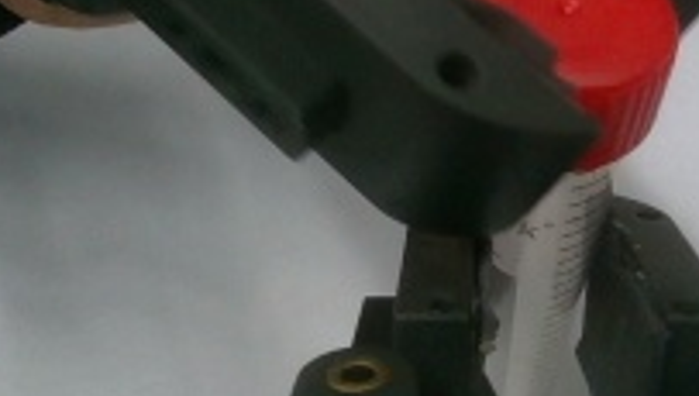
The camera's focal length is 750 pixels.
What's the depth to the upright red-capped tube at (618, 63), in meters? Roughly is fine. about 0.06 meters
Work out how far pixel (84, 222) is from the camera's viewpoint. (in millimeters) about 259 millimeters
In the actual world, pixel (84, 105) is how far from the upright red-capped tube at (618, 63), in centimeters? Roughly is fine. about 26 centimeters
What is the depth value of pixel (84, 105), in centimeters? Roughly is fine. about 29 centimeters
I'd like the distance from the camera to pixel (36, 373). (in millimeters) about 228 millimeters
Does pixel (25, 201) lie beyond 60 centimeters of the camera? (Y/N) N
